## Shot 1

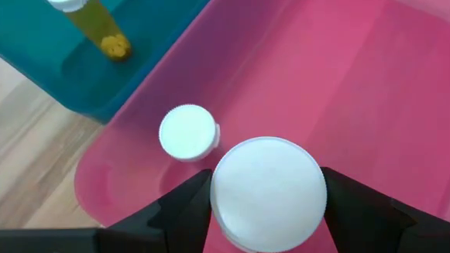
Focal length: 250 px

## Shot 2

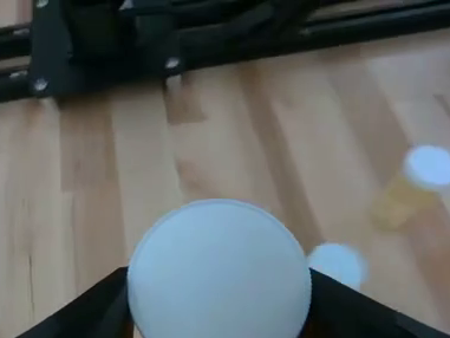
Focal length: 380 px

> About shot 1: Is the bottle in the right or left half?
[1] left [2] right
1
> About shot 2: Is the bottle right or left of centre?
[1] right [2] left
1
